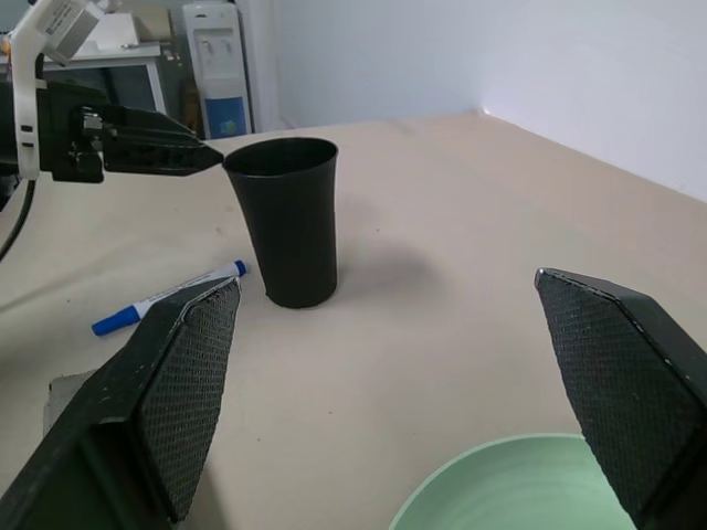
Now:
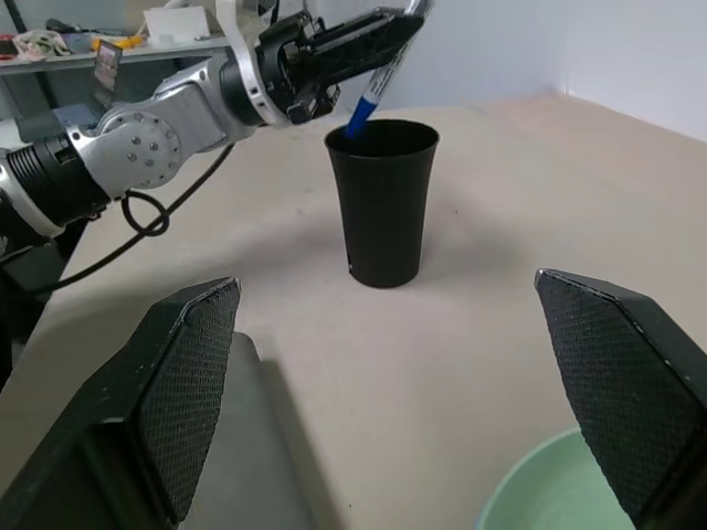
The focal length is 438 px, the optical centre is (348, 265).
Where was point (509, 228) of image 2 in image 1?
[426, 243]
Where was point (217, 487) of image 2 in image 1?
out of view
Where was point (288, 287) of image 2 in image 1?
hidden
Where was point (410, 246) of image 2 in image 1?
[326, 266]
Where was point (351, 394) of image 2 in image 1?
[263, 421]
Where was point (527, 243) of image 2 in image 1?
[442, 258]
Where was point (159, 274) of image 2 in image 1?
[63, 301]
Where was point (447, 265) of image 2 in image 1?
[365, 283]
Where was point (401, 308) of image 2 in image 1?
[317, 328]
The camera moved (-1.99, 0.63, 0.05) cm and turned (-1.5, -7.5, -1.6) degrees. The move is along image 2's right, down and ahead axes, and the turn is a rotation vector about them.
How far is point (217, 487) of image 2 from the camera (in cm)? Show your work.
Match in image 1: out of view, so can't triangulate
Depth ≈ 20.6 cm
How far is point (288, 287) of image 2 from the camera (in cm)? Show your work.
Match in image 1: hidden, so can't triangulate
Depth ≈ 34.8 cm
